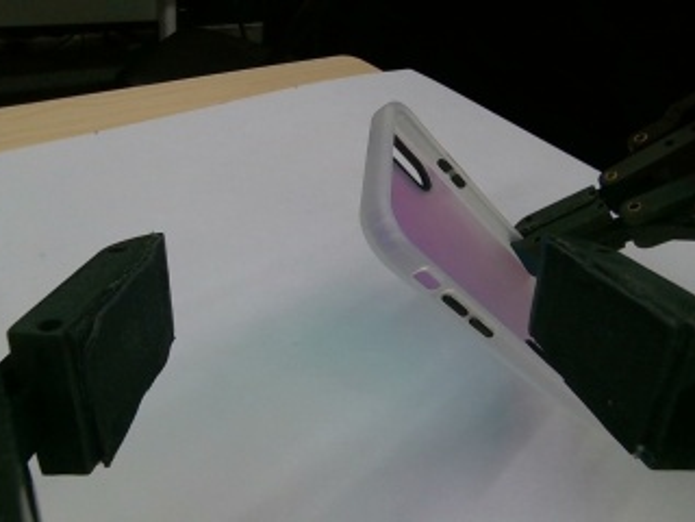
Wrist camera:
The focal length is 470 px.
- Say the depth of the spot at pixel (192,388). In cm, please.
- Around 21.7 cm.
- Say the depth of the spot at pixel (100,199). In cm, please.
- Around 29.4 cm.
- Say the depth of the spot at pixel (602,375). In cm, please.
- Around 8.5 cm.
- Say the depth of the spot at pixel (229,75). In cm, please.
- Around 50.1 cm.
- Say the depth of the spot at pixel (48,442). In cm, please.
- Around 6.6 cm.
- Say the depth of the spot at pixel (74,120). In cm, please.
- Around 37.6 cm.
